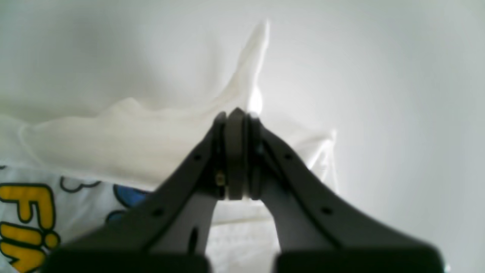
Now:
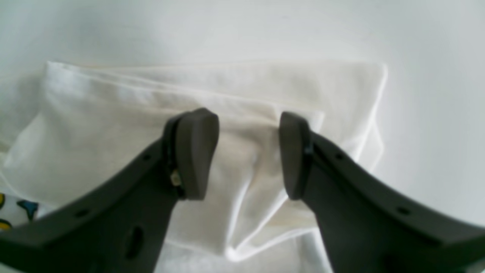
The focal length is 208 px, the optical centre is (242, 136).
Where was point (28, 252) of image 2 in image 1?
on the gripper
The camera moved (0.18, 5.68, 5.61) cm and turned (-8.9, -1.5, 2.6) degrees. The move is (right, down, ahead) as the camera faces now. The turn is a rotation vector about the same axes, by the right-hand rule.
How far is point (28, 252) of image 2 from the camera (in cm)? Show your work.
In image 1: it moves with the camera, so can't triangulate
Depth: about 4.1 cm
